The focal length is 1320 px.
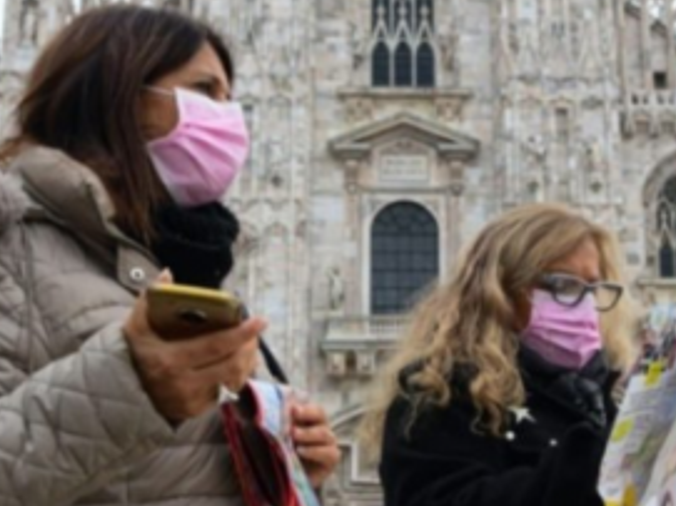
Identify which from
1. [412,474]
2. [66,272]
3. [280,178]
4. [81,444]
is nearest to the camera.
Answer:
[81,444]

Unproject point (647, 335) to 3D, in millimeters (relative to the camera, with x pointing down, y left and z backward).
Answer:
(180, -675, -2861)

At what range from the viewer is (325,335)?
2276 cm

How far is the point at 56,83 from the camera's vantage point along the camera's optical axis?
2744 millimetres

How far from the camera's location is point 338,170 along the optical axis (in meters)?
24.1

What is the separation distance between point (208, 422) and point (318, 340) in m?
20.4

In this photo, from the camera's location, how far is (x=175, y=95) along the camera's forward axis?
2.74 meters

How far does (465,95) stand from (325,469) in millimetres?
22165

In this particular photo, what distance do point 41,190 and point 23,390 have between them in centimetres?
50

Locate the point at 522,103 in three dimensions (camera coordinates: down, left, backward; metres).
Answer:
(-2.69, -3.32, -23.71)

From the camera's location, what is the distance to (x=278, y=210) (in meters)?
23.0

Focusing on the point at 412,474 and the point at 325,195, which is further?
the point at 325,195

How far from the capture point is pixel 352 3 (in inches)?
997

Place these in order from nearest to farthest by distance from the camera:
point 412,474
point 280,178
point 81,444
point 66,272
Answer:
1. point 81,444
2. point 66,272
3. point 412,474
4. point 280,178

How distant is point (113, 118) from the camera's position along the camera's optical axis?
2.68m

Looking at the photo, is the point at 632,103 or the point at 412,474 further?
the point at 632,103

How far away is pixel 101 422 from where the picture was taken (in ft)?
6.75

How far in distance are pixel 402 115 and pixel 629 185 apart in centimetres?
434

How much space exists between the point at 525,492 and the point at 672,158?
22131 mm

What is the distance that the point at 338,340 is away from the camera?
22608mm

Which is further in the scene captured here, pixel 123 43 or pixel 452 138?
pixel 452 138

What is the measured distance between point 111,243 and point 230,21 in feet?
72.7

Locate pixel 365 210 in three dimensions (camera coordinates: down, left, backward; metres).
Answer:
(-0.77, -0.50, -23.96)
